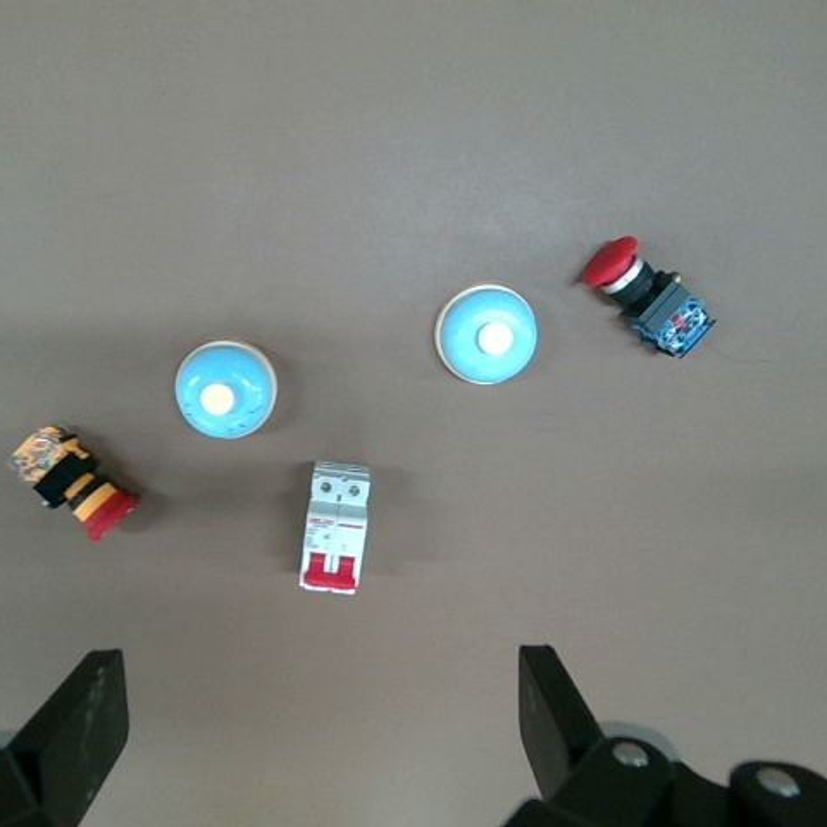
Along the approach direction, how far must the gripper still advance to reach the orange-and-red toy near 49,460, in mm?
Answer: 259 mm
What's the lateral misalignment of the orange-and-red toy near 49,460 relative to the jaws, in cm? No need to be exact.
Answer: left: 19 cm
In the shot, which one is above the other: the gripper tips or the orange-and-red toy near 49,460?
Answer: the orange-and-red toy near 49,460
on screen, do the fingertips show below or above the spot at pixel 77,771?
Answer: above
